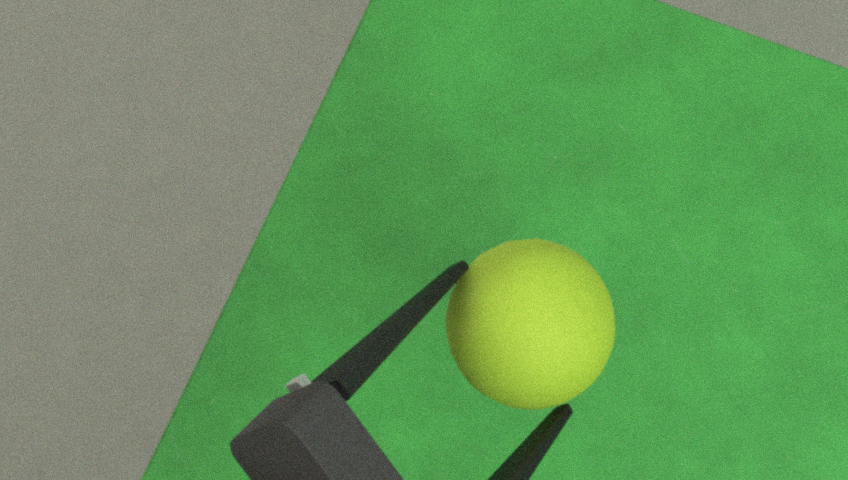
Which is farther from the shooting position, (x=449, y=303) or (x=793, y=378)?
(x=793, y=378)

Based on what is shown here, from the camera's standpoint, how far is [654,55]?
41.40 inches

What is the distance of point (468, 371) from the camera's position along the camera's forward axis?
2.768 feet

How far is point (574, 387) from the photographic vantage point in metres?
0.840

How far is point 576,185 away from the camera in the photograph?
40.24 inches

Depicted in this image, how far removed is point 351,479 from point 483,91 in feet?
1.166

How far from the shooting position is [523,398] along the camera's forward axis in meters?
0.839

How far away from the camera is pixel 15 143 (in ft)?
6.406

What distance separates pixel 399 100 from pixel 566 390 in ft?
0.865

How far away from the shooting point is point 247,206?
6.319 feet

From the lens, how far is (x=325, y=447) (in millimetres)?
741

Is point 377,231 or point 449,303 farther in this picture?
point 377,231

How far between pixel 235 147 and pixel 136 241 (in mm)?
146

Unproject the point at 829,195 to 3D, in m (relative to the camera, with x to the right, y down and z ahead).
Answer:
(0.226, -0.025, 1.020)

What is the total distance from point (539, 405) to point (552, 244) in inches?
2.95

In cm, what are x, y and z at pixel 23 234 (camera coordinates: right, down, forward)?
(-41.9, -0.6, 191.4)

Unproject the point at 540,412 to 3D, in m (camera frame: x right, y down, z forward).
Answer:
(0.062, 0.092, 0.974)

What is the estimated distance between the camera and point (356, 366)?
772 millimetres

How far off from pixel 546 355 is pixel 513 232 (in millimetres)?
197

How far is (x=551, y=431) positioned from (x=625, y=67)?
0.284m
